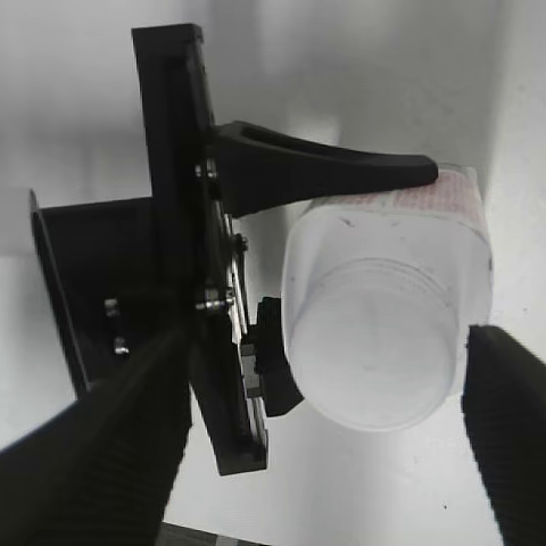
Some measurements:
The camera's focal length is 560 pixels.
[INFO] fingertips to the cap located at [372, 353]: 1.0 cm
